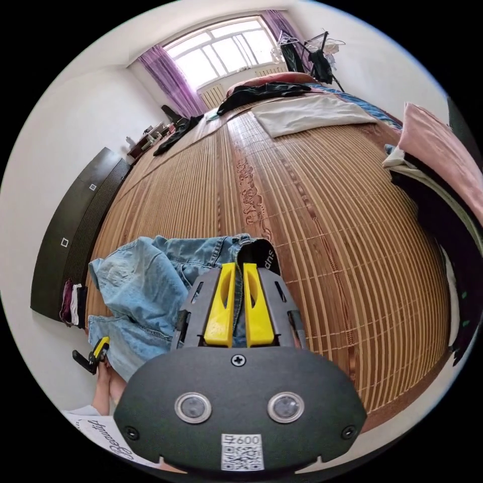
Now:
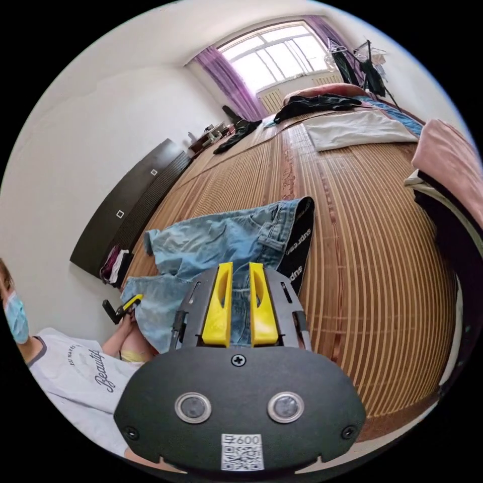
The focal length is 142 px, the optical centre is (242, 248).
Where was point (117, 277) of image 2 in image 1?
[79, 318]
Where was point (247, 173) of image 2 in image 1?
[193, 171]
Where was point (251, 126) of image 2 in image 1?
[192, 122]
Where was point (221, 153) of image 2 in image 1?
[161, 154]
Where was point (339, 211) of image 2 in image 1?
[316, 201]
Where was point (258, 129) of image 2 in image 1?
[200, 124]
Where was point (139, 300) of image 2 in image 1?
[107, 344]
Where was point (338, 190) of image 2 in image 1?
[308, 177]
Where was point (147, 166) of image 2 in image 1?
[86, 181]
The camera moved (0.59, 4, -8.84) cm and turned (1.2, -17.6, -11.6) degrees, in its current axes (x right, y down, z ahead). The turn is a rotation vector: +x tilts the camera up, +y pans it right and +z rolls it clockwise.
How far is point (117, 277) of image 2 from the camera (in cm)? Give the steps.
In image 1: (79, 318)
Lens distortion: too large to triangulate
Depth by eye ~ 104.6 cm
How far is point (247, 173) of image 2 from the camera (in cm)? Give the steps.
In image 1: (193, 171)
Lens distortion: too large to triangulate
Depth by eye ~ 69.3 cm
